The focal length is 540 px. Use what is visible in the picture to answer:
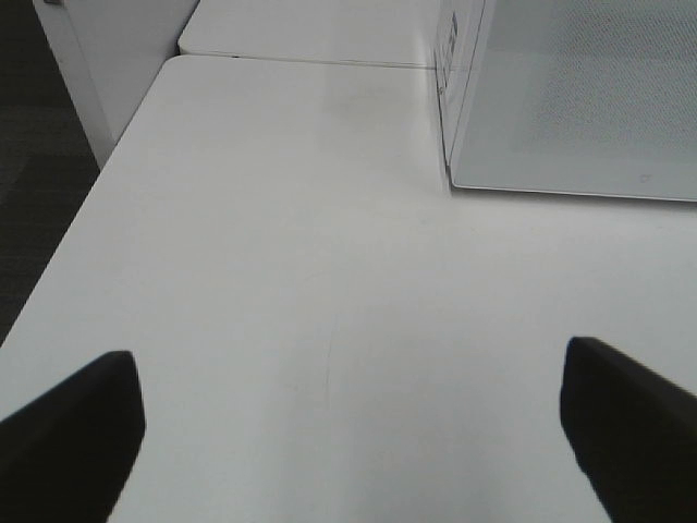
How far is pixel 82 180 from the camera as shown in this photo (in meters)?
1.462

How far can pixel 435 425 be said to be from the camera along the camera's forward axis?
0.364 m

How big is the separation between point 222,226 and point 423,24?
446 millimetres

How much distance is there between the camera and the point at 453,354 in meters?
0.401

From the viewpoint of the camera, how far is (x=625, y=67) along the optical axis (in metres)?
0.407

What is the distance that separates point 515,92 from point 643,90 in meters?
0.097

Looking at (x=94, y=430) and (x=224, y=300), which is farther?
(x=224, y=300)

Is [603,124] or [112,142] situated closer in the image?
[603,124]

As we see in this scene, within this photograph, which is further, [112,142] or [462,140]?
[112,142]

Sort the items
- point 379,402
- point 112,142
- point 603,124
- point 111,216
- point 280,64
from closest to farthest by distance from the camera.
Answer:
point 379,402 → point 603,124 → point 111,216 → point 112,142 → point 280,64

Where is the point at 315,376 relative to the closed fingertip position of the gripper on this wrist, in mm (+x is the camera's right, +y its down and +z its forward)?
(-22, 68, 266)

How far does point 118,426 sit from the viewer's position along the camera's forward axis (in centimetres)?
10.9

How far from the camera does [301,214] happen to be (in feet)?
1.635

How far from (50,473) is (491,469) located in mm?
313

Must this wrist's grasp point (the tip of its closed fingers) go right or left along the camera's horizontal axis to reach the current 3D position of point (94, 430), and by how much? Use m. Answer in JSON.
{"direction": "left", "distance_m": 0.047}

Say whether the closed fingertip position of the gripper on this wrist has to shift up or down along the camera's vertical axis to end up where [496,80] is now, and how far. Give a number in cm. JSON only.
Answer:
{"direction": "up", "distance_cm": 15.5}

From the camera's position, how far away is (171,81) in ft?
2.113

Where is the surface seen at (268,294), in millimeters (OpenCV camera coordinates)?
(-63, 46, 435)

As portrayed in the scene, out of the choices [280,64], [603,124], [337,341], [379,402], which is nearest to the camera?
[379,402]

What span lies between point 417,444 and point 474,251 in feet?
0.596

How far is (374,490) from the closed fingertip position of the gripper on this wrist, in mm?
248

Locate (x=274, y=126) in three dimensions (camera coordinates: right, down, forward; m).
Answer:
(-0.078, -0.121, 0.587)

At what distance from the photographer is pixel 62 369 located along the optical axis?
0.387m

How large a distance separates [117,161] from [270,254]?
8.03 inches

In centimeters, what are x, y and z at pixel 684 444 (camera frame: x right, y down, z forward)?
(5.1, 3.1, 8.1)

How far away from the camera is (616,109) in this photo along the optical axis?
0.434 metres

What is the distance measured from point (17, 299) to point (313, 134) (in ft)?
3.163
